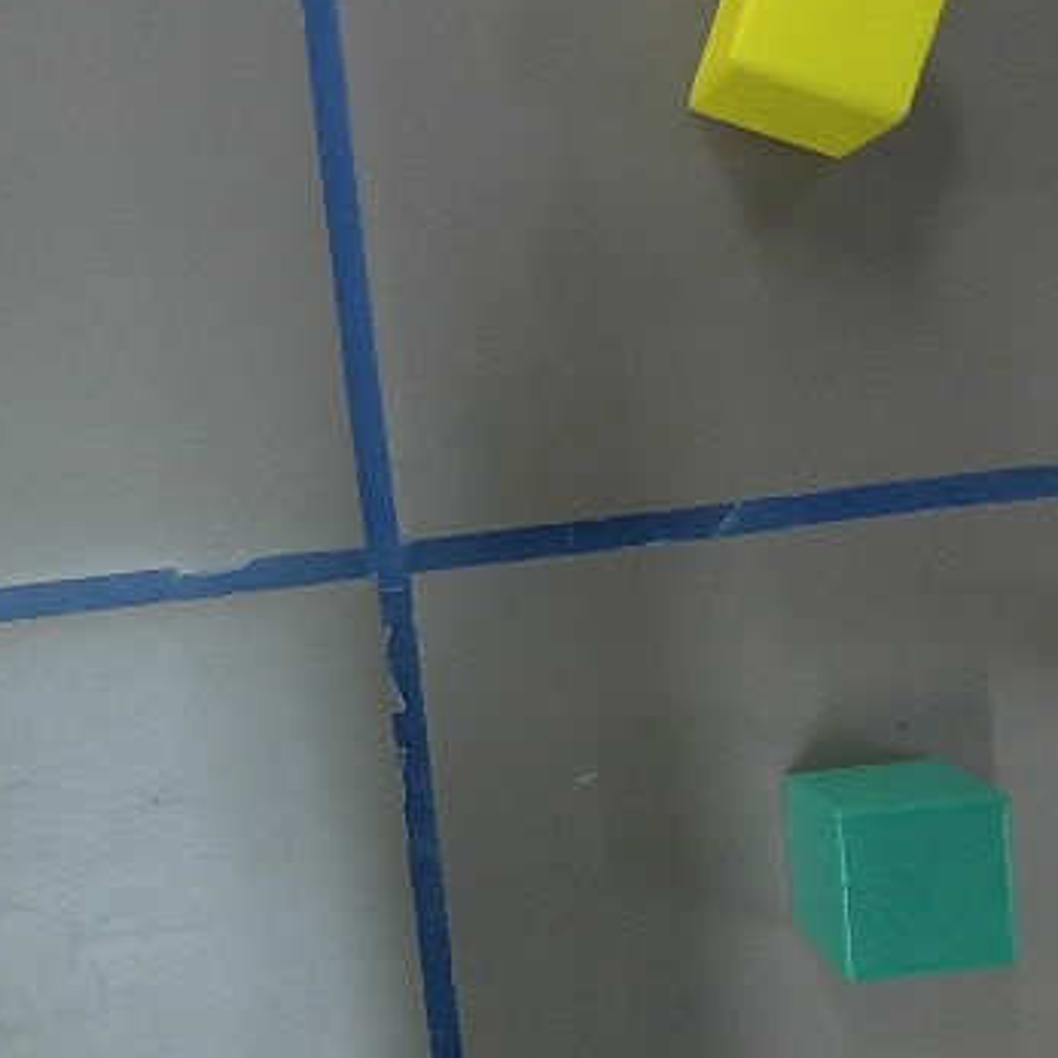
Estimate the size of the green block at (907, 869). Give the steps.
Real span ≈ 6.4 cm
Endpoints: (792, 877), (1011, 862)
Span in pixels = sqrt((1011 - 792)^2 + (877 - 862)^2) = 220 px
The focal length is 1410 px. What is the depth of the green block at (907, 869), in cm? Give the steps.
Depth = focal length * real span / span in pixels = 1410 * 6.4 / 220 = 41.0 cm
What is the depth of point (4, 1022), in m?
0.441
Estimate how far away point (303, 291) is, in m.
0.420
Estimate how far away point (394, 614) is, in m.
0.431
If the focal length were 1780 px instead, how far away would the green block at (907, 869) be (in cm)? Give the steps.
Depth = focal length * real span / span in pixels = 1780 * 6.4 / 220 = 51.8 cm
